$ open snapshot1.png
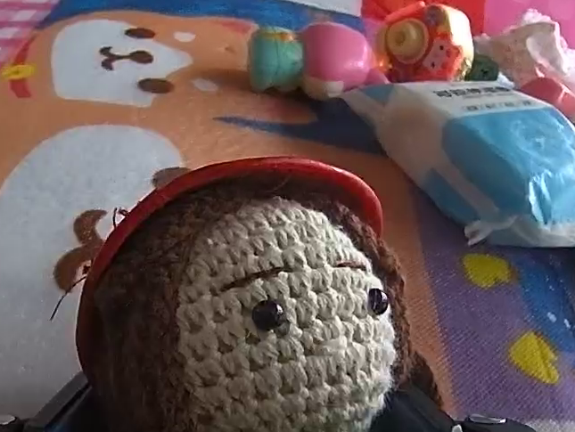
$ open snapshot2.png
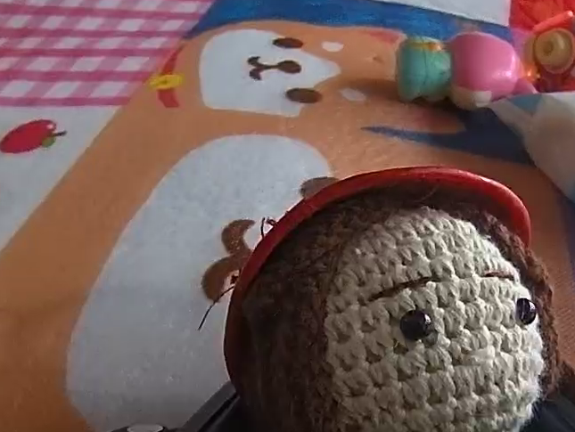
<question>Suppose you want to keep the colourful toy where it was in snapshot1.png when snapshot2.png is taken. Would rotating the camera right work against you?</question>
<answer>no</answer>
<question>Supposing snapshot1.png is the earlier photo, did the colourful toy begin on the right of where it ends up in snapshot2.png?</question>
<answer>no</answer>
